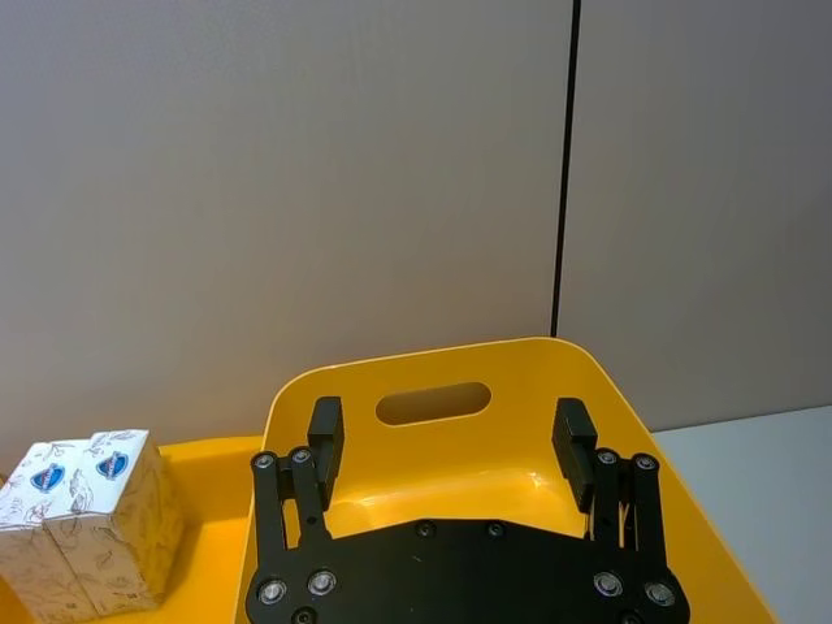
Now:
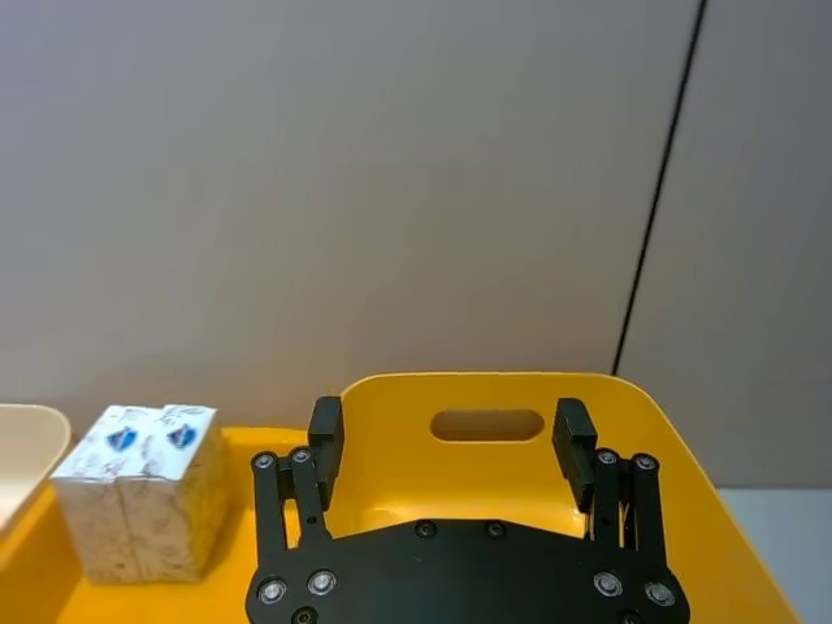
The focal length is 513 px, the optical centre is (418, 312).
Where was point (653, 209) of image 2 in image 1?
[566, 163]
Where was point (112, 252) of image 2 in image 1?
[4, 283]
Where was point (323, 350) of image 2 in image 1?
[253, 353]
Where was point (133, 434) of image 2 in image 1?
[60, 471]
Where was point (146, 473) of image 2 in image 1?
[75, 511]
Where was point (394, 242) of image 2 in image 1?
[304, 232]
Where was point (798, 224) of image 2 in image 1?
[714, 159]
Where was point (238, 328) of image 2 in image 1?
[159, 343]
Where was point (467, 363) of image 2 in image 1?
[404, 345]
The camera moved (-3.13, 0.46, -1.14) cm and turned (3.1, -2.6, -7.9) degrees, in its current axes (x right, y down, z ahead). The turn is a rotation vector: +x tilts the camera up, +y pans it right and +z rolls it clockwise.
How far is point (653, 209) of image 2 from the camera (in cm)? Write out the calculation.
Match in image 1: (566, 163)
Lens distortion: small
With the camera's turn undone = (566, 163) rotated by (-3.1, 2.6, 7.9) degrees = (607, 214)
Disparity in x = 607 - 653 = -46 px
Pixels from centre = 607 - 418 = 189 px
Depth = (focal length * move right - pixels from centre * move ahead) / disparity = (513 * (-3.13) - 189 * (-1.14)) / (-46) = (-1605.69 - (-215.46)) / (-46) = -1390.23 / (-46) = 30.2 cm
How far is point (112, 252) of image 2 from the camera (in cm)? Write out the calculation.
Match in image 1: (4, 283)
Lens distortion: small
With the camera's turn undone = (4, 283) rotated by (-3.1, 2.6, 7.9) degrees = (48, 258)
Disparity in x = 48 - 112 = -64 px
Pixels from centre = 48 - 418 = -370 px
Depth = (focal length * move right - pixels from centre * move ahead) / disparity = (513 * (-3.13) - (-370) * (-1.14)) / (-64) = (-1605.69 - 421.8) / (-64) = -2027.49 / (-64) = 31.7 cm
